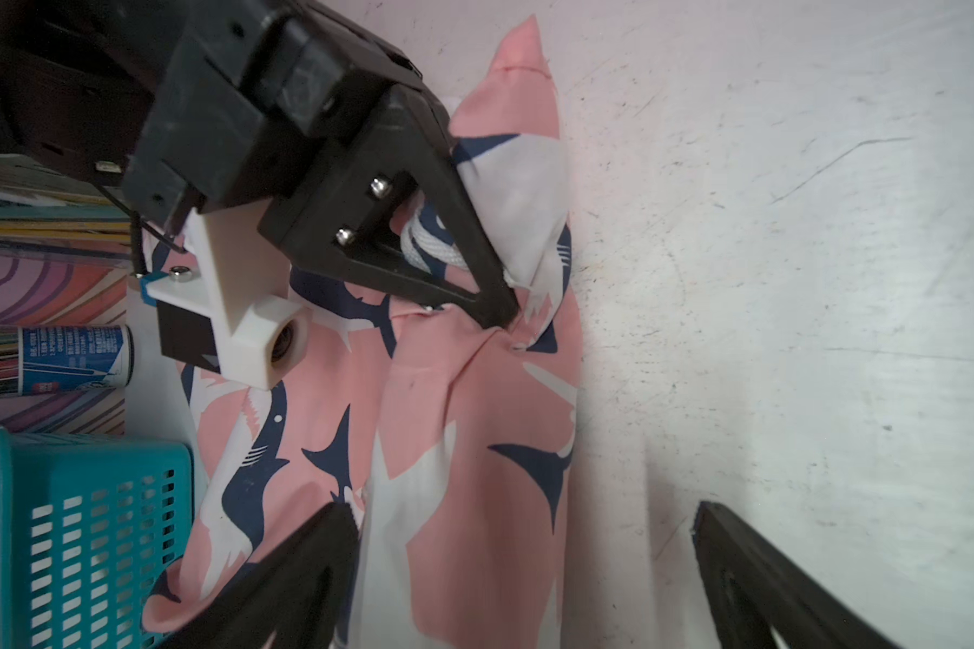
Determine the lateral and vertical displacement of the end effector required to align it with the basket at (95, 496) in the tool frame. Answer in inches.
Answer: The sideways and vertical offset from the gripper's axis to the basket at (95, 496) is 12.2 inches left and 5.5 inches down.
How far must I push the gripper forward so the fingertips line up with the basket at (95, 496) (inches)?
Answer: Along where the gripper points, the separation between its tips and the basket is 4.7 inches.
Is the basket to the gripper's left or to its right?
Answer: With respect to the fingers, the basket is located on the left.
